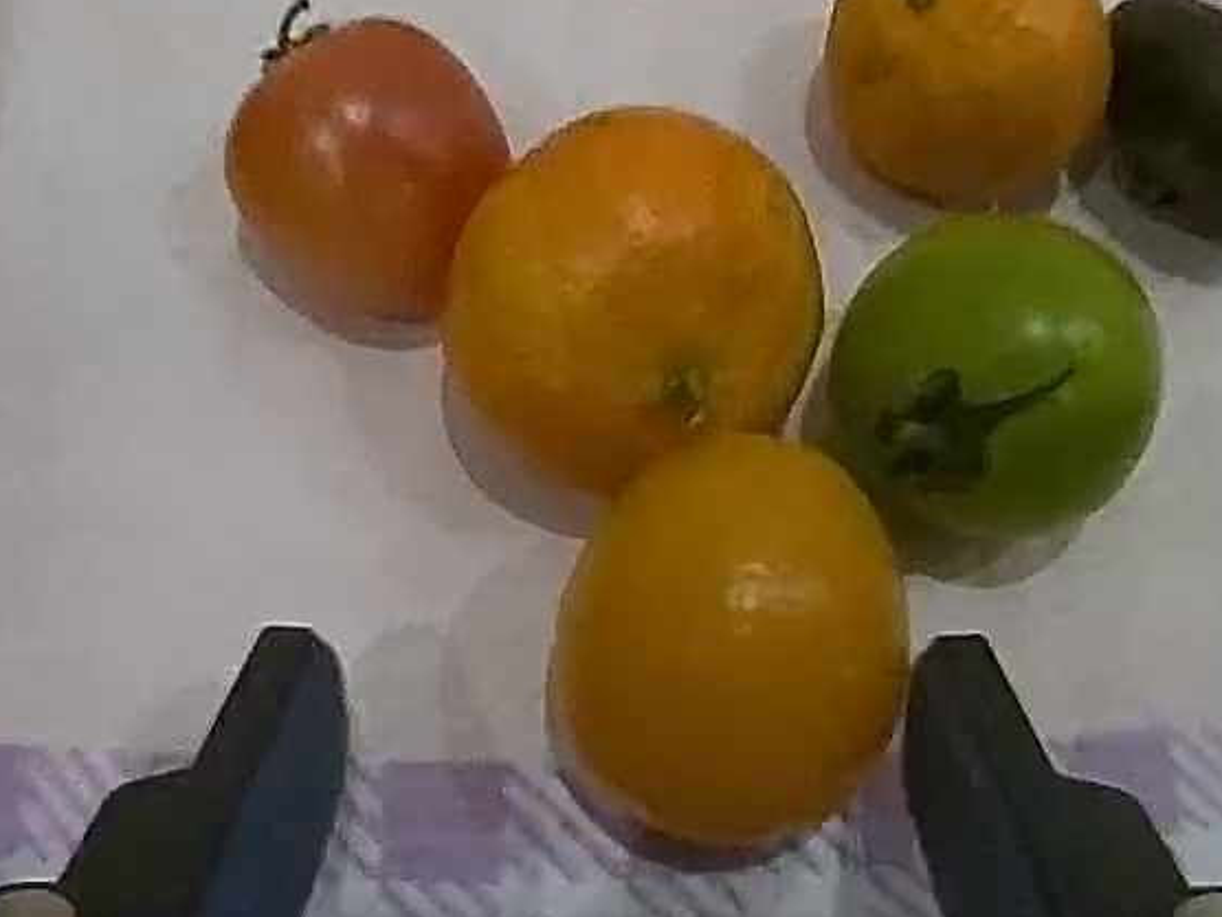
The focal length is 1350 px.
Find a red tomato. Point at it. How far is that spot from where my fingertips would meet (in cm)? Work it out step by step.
Where the fingertips would meet: at (615, 657), depth ≈ 13.1 cm
Red tomato: at (361, 152), depth ≈ 14.2 cm
Forward = object depth - fingertip depth = 14.2 - 13.1 = 1.1 cm
Right of the fingertips ≈ -2.7 cm
Down from the fingertips ≈ -5.1 cm
Straight-line distance = √(forward² + right² + down²) = √(1.1² + (-2.7)² + (-5.1)²) = 5.9 cm
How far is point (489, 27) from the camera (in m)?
0.18
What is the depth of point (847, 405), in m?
0.14
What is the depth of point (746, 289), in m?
0.13
